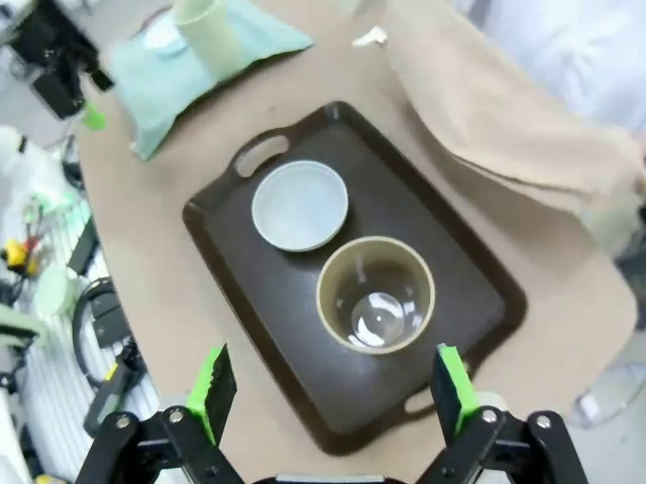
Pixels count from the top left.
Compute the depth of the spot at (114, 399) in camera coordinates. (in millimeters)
About 551 millimeters.

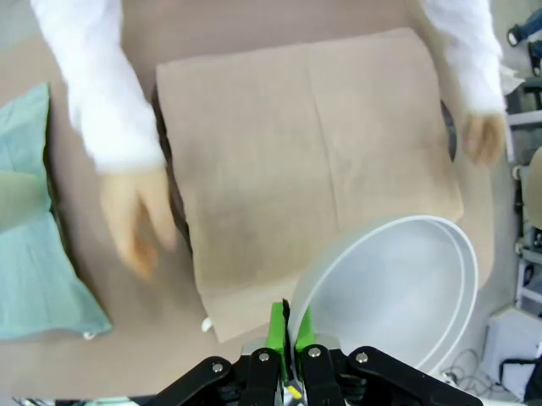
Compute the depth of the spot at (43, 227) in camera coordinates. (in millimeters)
About 324 millimeters.

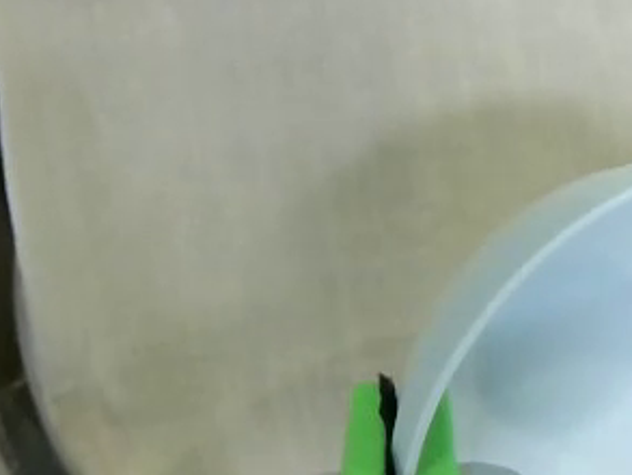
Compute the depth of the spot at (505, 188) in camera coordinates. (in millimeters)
About 193 millimeters.

